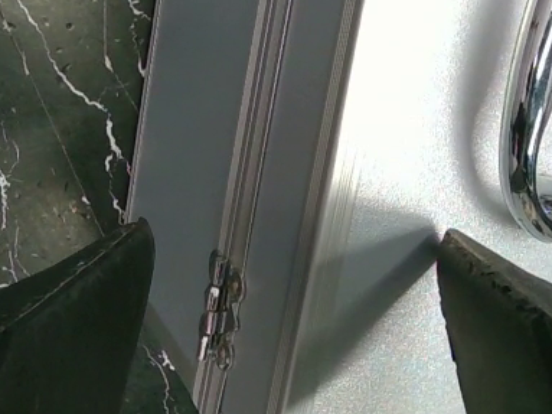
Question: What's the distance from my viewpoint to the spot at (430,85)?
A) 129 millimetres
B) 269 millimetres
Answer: A) 129 millimetres

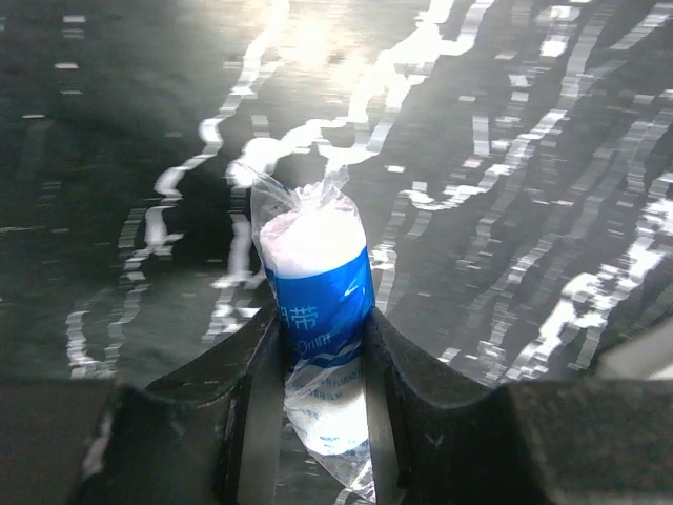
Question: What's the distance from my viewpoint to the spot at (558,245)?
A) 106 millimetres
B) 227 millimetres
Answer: B) 227 millimetres

